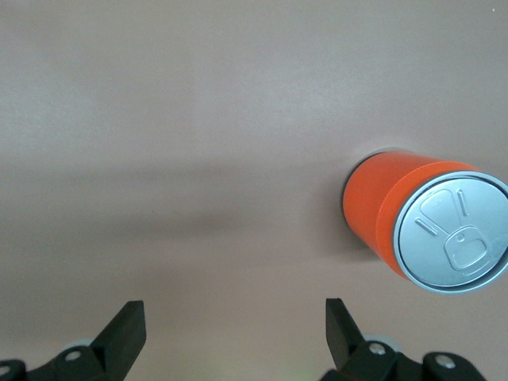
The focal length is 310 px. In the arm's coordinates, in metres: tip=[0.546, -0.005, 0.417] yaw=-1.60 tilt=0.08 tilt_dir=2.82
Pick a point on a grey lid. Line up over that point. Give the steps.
Grey lid: at (450, 233)
Where the gripper would land: (253, 180)
Offset right in the picture ~ 0.254 m
Offset up in the picture ~ -0.039 m
Picture right, in the arm's axes = (cos(yaw), sin(yaw)) = (cos(-1.60), sin(-1.60)) = (-0.029, -1.000)
Picture up, in the arm's axes = (-sin(yaw), cos(yaw)) = (1.000, -0.029)
Move = offset right * picture right + offset up * picture up = 0.254 * (-0.029, -1.000) + (-0.039) * (1.000, -0.029) = (-0.046, -0.253) m
Goal = tip + move = (0.546, -0.005) + (-0.046, -0.253) = (0.500, -0.258) m
Distance to move = sqrt((-0.046)**2 + (-0.253)**2) = 0.257 m
Lined up already (within 0.02 m)? 0.257 >= 0.02, so no
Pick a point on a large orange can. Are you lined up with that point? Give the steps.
Large orange can: at (431, 214)
Where the gripper would land: (253, 180)
Offset right in the picture ~ 0.227 m
Offset up in the picture ~ -0.013 m
Picture right, in the arm's axes = (cos(yaw), sin(yaw)) = (cos(-1.60), sin(-1.60)) = (-0.029, -1.000)
Picture up, in the arm's axes = (-sin(yaw), cos(yaw)) = (1.000, -0.029)
Move = offset right * picture right + offset up * picture up = 0.227 * (-0.029, -1.000) + (-0.013) * (1.000, -0.029) = (-0.020, -0.227) m
Goal = tip + move = (0.546, -0.005) + (-0.020, -0.227) = (0.526, -0.232) m
Distance to move = sqrt((-0.020)**2 + (-0.227)**2) = 0.228 m
Lined up (within 0.02 m)? 0.228 >= 0.02, so no
